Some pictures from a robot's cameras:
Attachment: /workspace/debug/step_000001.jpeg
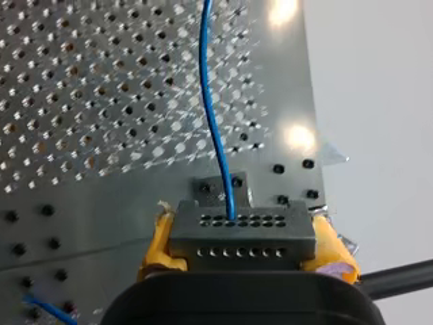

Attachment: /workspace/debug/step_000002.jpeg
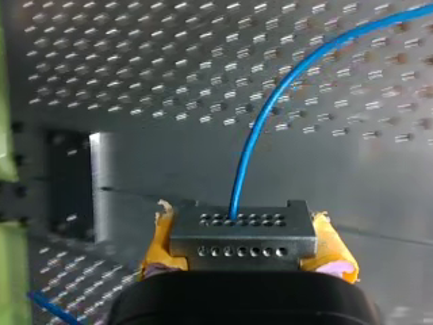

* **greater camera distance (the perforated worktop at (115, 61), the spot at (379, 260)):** perforated worktop at (115, 61)
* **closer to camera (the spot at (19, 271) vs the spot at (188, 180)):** spot at (188, 180)
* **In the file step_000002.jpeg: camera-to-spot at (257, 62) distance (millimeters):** 289
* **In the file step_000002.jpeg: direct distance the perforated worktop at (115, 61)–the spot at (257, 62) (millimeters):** 116
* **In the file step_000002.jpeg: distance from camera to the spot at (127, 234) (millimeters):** 355
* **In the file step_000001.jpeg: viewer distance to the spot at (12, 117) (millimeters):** 360
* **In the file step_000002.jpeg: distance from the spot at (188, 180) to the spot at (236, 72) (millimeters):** 92
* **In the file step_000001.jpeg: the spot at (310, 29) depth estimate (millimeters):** 390
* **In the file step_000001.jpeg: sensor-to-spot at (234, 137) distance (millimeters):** 378
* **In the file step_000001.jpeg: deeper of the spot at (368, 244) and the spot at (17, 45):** spot at (368, 244)
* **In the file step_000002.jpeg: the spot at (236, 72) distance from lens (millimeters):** 296
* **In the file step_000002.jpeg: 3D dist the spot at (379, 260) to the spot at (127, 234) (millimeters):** 205
